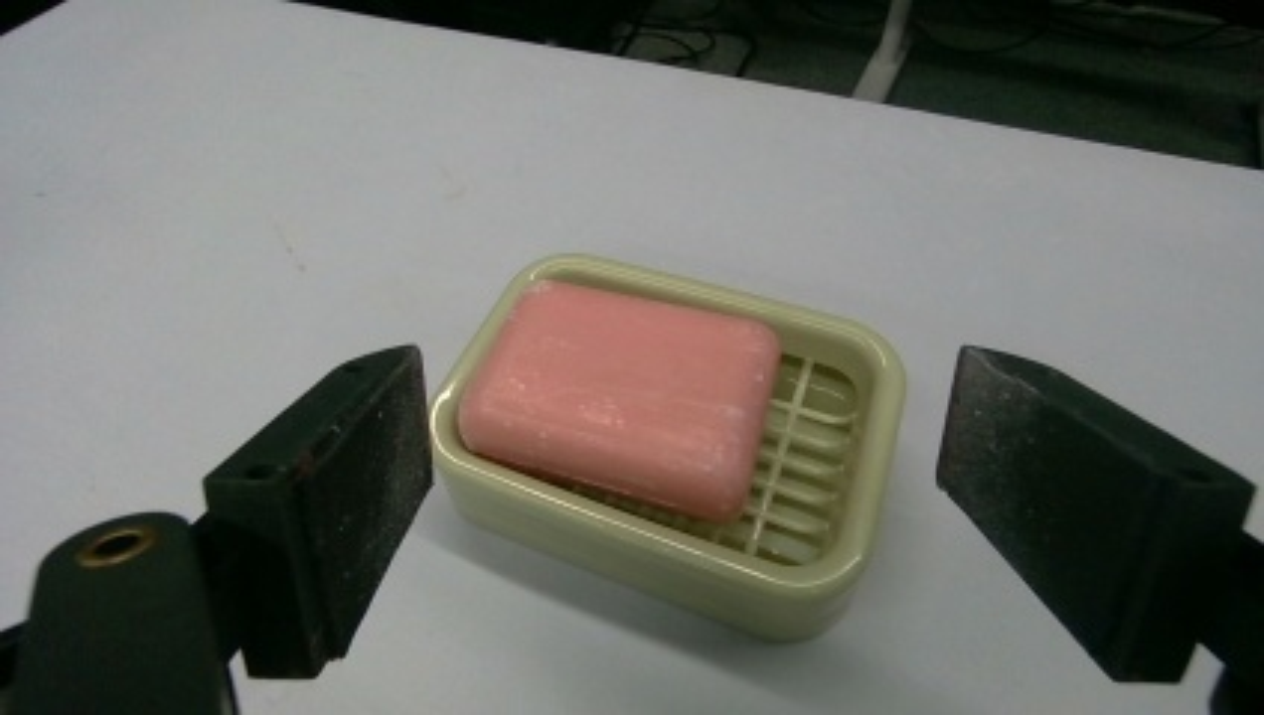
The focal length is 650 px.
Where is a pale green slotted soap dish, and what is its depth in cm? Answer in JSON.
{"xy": [761, 573], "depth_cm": 14.8}
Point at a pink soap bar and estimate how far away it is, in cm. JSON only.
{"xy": [615, 397], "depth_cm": 16.4}
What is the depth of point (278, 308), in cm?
25.3
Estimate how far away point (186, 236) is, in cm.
28.3
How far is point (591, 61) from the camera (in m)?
0.342
